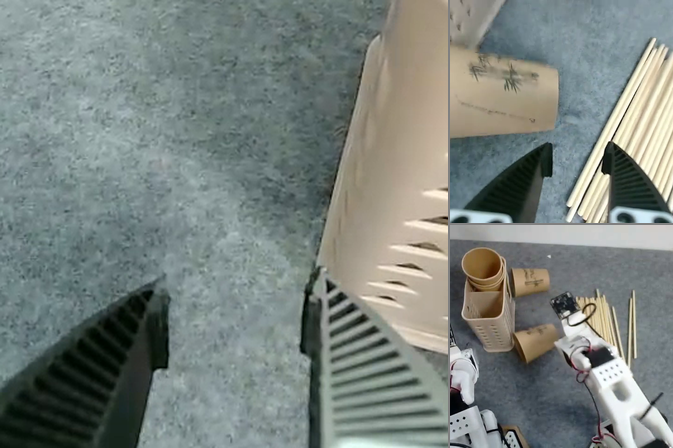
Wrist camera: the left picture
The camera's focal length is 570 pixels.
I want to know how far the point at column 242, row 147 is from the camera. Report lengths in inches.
9.7 in
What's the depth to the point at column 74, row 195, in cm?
23.8 cm
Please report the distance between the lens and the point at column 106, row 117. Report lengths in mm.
255 mm
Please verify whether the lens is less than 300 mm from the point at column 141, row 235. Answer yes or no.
yes
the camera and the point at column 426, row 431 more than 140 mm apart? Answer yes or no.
no
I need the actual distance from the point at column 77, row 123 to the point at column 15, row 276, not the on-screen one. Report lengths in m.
0.075 m
